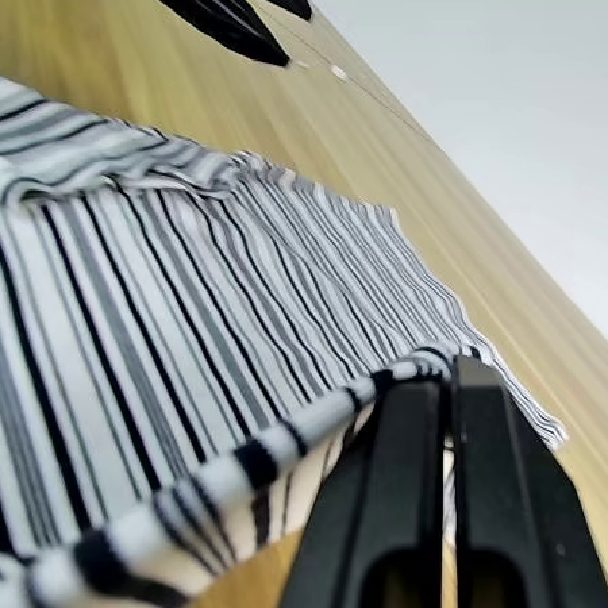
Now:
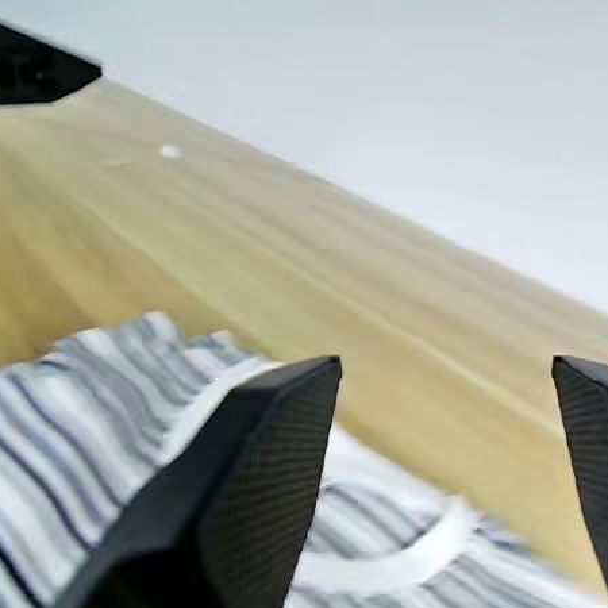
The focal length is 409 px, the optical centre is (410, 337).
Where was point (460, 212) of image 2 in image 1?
[536, 228]
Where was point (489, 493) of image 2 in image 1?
hidden
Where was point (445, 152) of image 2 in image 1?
[547, 177]
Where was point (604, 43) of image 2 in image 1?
out of view
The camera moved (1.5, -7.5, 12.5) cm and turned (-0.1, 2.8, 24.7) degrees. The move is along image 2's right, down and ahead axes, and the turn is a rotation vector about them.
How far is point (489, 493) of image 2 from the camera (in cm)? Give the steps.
Match in image 1: hidden, so can't triangulate
Depth ≈ 27.3 cm
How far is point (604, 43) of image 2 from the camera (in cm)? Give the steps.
Match in image 1: out of view, so can't triangulate
Depth ≈ 43.3 cm
